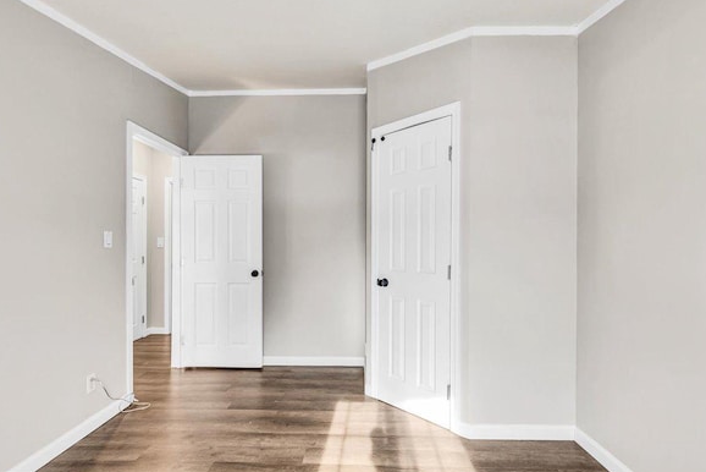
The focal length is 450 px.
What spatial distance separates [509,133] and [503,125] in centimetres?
7

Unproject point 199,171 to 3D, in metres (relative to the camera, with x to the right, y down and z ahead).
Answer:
(-1.47, -0.62, 4.29)

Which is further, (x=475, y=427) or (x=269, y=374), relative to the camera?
(x=269, y=374)

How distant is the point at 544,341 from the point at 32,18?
3.57 m

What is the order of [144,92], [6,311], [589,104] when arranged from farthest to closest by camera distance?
[144,92], [589,104], [6,311]

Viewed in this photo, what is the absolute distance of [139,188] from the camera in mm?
5581

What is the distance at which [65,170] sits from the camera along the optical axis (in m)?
2.70

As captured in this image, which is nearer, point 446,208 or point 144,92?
point 446,208

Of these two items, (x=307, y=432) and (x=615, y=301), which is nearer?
(x=615, y=301)

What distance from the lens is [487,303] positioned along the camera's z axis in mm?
2887

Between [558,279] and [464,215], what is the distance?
2.32 ft

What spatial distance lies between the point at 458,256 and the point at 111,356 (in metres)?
2.52

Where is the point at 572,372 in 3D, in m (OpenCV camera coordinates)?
(1.38, 0.86, 2.87)

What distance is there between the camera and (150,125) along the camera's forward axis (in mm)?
3690

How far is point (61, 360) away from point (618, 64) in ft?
11.9

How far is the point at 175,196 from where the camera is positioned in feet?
14.1

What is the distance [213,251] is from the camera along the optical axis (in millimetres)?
4298

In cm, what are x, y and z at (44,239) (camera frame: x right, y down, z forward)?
(-176, 2, 252)

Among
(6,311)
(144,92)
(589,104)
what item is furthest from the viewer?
(144,92)

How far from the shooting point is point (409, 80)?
333 cm

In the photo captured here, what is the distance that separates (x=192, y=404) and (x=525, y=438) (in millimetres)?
2387

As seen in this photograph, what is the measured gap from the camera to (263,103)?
441cm

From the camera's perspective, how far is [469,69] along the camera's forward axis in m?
2.95
